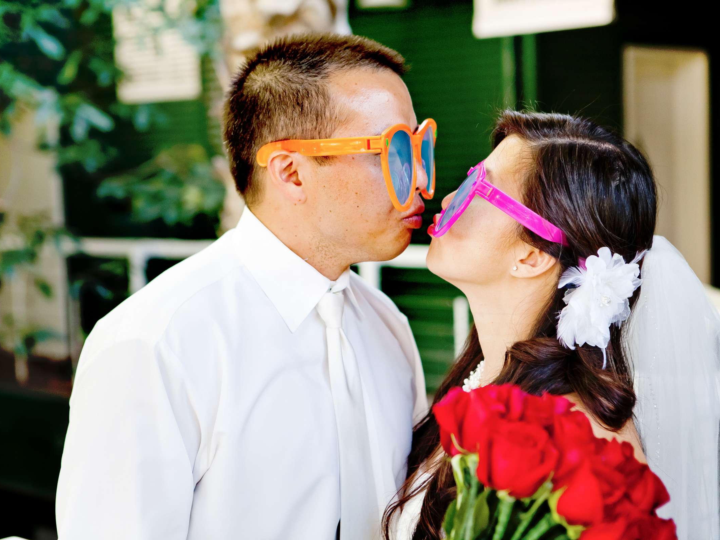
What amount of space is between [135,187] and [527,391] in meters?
3.64

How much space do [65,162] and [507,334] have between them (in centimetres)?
378

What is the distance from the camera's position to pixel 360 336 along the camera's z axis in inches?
85.7

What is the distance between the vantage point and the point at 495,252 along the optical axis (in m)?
2.03

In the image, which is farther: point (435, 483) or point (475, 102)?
point (475, 102)

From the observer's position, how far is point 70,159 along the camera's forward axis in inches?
190

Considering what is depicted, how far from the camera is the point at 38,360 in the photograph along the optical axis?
694 centimetres

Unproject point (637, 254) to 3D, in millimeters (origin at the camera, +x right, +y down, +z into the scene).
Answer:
(759, -43, 2022)

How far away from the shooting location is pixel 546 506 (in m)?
1.14

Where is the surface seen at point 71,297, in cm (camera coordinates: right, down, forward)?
(-202, 19, 518)

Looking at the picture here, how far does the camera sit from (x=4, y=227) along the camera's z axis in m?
4.44

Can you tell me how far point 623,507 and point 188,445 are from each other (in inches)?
39.6

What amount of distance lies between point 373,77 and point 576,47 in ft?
13.8

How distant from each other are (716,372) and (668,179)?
5.68m

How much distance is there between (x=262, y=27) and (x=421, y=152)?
2.01 m

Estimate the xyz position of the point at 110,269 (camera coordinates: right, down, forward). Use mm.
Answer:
(-1627, -1, 4843)

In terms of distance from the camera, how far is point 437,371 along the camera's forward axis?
219 inches

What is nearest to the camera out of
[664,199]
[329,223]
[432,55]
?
[329,223]

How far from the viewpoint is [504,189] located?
6.63 feet

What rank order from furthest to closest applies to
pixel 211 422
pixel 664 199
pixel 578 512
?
pixel 664 199 → pixel 211 422 → pixel 578 512

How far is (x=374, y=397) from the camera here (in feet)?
6.73

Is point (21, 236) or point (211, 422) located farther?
point (21, 236)

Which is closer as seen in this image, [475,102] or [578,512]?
[578,512]
